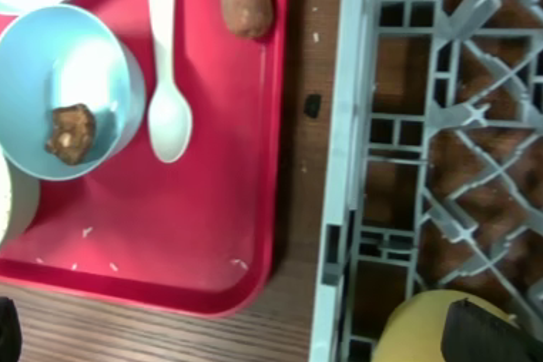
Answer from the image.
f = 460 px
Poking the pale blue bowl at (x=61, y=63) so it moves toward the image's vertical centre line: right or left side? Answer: Left
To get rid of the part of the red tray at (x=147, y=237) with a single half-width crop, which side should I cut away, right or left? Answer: Left
